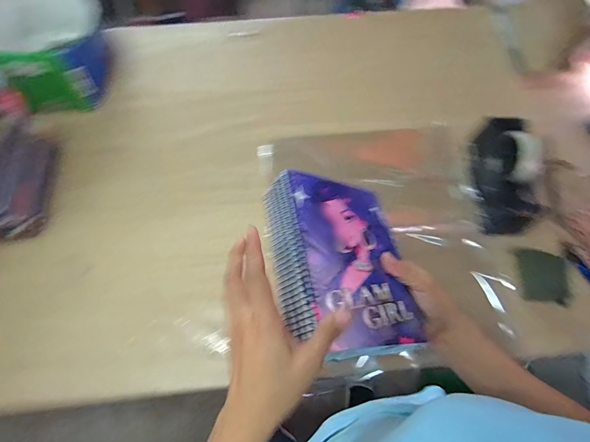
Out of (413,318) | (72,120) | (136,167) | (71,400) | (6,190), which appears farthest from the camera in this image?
(136,167)

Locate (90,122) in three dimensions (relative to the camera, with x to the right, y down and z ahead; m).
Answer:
(-0.451, -0.217, 0.765)

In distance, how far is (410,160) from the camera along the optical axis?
76.3 centimetres

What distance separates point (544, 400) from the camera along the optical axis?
359mm

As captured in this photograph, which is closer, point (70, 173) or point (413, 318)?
point (413, 318)

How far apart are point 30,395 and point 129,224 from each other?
1.156 feet

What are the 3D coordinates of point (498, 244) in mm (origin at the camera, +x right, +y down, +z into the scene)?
(388, 45, 656)

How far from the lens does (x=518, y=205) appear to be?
0.613m

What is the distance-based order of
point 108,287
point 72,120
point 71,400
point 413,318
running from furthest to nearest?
point 72,120
point 108,287
point 71,400
point 413,318

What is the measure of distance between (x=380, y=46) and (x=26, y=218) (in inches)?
34.54

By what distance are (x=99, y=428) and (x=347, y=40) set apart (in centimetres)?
168.0

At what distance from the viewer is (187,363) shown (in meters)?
0.567

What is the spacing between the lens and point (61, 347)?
1.925 feet

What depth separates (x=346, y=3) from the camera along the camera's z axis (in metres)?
1.158

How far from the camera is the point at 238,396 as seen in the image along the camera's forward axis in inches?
10.54

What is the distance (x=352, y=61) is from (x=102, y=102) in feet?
2.001

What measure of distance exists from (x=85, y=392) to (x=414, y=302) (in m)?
0.526

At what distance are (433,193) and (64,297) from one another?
0.758 meters

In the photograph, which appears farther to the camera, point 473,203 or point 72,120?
point 72,120

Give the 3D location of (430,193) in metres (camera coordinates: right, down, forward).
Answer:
(0.278, -0.056, 0.710)

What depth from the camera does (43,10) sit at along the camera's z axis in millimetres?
884

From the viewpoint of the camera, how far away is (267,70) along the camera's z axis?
85.3 cm

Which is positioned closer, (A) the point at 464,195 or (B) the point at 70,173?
(A) the point at 464,195
